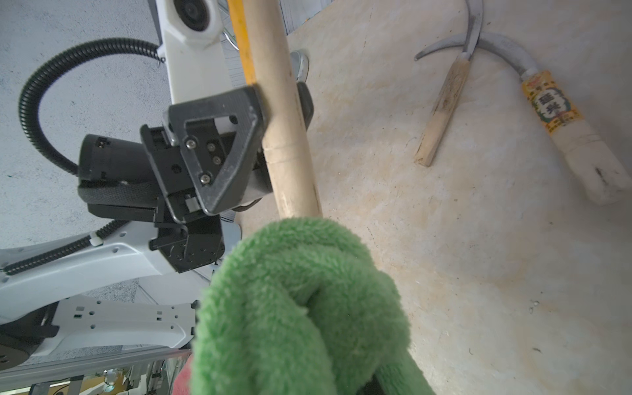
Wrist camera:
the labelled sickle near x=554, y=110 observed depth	0.198 m
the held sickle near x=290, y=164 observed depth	0.103 m
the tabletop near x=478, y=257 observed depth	0.235 m
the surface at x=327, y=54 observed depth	0.502 m
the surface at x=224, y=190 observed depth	0.128 m
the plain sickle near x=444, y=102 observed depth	0.269 m
